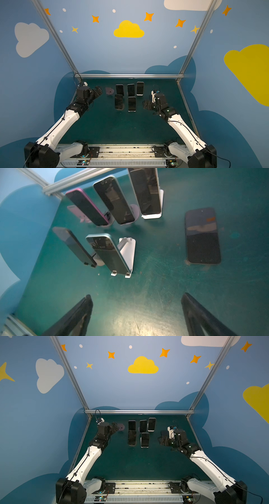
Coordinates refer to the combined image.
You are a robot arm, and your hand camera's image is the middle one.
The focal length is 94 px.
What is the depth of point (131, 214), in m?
0.311
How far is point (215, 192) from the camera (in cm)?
27.7
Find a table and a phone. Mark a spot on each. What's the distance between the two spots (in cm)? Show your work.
Table: at (160, 284), depth ≈ 26.2 cm
Phone: at (203, 235), depth ≈ 25.1 cm
Offset across the image ≈ 16.8 cm
Depth offset = 26.2 − 25.1 = 1.1 cm
Straight-line distance = √(offset across the image² + depth offset²) = √(16.8² + 1.1²) = 16.8 cm
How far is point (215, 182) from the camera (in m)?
0.286
